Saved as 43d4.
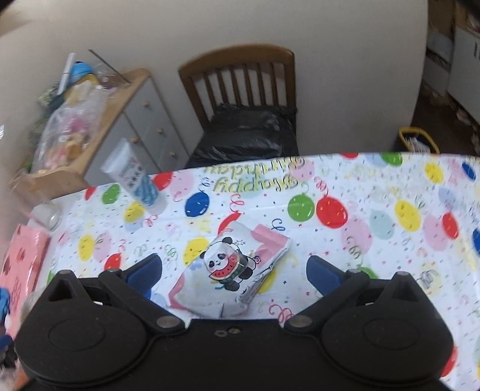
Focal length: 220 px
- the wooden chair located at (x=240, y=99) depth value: 87.7 cm
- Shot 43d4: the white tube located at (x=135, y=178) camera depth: 27.0 cm
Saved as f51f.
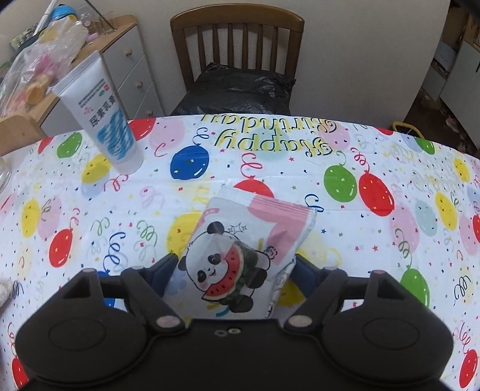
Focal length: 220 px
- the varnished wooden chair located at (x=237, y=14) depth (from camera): 54.1 cm
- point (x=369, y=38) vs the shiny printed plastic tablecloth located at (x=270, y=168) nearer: the shiny printed plastic tablecloth located at (x=270, y=168)
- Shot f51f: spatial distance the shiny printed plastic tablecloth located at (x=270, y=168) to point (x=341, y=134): 10.3 cm
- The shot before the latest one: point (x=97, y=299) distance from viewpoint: 7.6 cm
